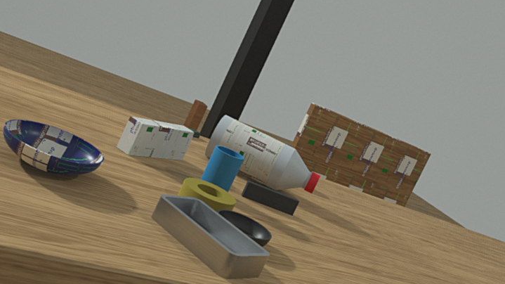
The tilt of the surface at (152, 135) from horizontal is 90 degrees.
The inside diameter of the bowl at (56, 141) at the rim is 9 centimeters.
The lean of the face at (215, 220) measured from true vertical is 0 degrees.
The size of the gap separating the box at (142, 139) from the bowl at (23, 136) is 11 centimeters.
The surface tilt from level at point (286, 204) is 90 degrees.
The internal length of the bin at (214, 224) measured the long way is 10 centimeters.
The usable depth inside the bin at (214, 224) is 2 centimeters.
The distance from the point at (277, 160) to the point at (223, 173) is 16 centimeters.
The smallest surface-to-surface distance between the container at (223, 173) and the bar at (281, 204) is 3 centimeters.
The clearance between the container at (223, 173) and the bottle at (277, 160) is 11 centimeters.
